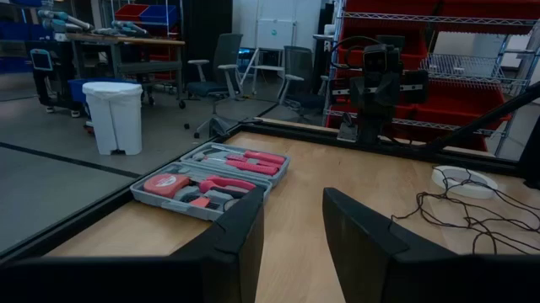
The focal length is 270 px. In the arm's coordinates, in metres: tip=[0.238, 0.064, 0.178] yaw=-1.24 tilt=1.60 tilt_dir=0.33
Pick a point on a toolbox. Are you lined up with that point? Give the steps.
Toolbox: pixel (196, 188)
Where the gripper would land, going straight down: below the image
Gap right in the image ~ -0.122 m
Gap up in the image ~ 0.310 m
Image right, in the arm's axes = (cos(yaw), sin(yaw)) = (cos(-1.24), sin(-1.24)) = (0.325, -0.946)
Image up, in the arm's axes = (-sin(yaw), cos(yaw)) = (0.946, 0.325)
Move = gap right * image right + gap up * image up = -0.122 * (0.325, -0.946) + 0.310 * (0.946, 0.325) = (0.254, 0.216) m
New position = tip + move = (0.238, 0.064) + (0.254, 0.216) = (0.492, 0.280) m
Distance to move = sqrt(0.254**2 + 0.216**2) = 0.333 m
Lined up (within 0.02 m)? 0.333 >= 0.02, so no
